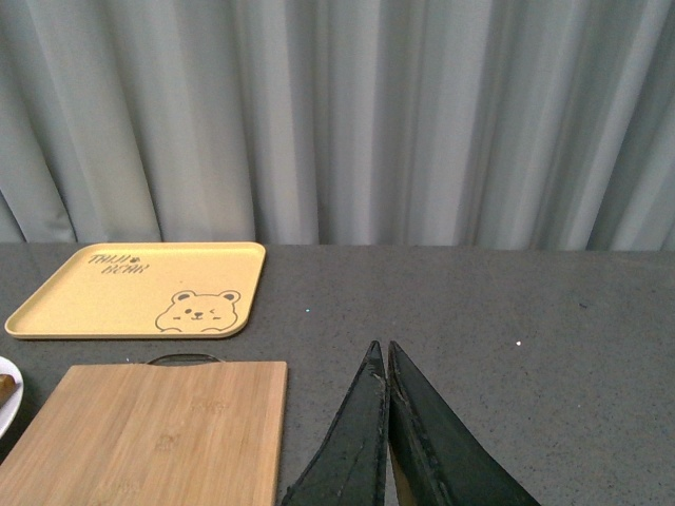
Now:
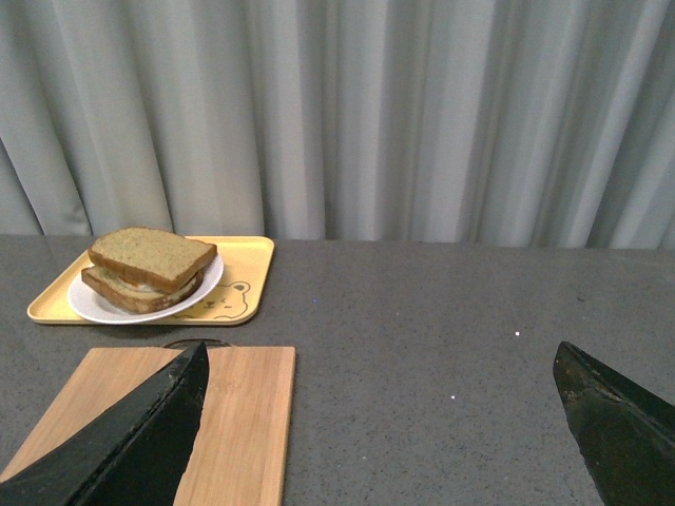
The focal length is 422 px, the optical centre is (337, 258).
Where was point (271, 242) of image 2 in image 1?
[262, 248]
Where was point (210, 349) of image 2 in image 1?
[197, 365]
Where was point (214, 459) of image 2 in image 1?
[200, 488]
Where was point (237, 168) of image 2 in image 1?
[226, 171]
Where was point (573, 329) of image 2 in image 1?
[576, 337]
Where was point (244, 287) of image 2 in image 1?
[234, 296]
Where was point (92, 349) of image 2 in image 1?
[72, 366]
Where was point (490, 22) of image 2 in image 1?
[488, 18]
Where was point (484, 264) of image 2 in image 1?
[483, 268]
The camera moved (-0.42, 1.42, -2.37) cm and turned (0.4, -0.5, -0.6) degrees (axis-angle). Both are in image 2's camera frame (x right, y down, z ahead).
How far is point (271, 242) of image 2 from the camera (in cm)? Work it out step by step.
Same point in image 1: (262, 248)
Lens distortion: small
Corrected for the turn = (262, 248) rotated by (-0.4, 0.5, 0.6) degrees = (266, 250)
Parallax in y = 250 - 242 = 8 px, too small to triangulate
Depth by eye ≈ 72.5 cm
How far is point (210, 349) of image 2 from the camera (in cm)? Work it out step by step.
Same point in image 1: (197, 365)
Lens distortion: small
Corrected for the turn = (197, 365) rotated by (-0.4, 0.5, 0.6) degrees = (200, 366)
Parallax in y = 366 - 349 = 17 px
Pixels from centre = 366 - 258 = 108 px
Depth = (focal length · move down - pixels from centre · move ahead) / parallax = (422 · 1.42 - 108 · (-2.37)) / 17 = (599.24 - (-255.96)) / 17 = 855.2 / 17 = 50.3 cm
